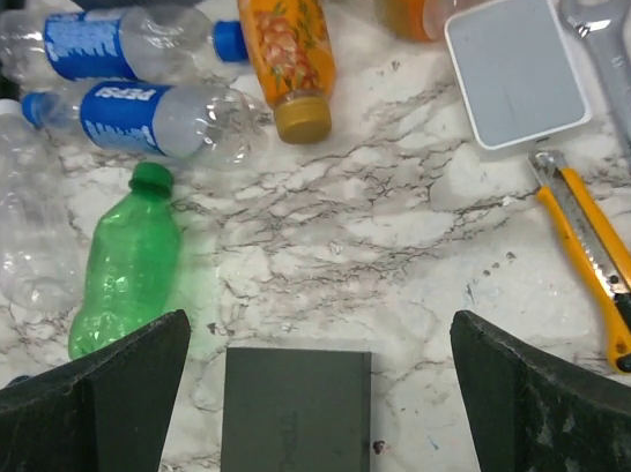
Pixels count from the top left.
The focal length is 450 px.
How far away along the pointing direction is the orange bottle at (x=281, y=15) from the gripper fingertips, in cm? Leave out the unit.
24.3
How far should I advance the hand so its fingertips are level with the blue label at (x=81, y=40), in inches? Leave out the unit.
11.4
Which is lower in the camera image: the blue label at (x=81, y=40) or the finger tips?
The finger tips
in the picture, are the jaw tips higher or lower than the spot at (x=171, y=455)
Higher
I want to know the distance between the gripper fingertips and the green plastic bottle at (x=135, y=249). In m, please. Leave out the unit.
0.222
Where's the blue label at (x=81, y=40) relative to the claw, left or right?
left
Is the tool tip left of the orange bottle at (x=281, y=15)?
No
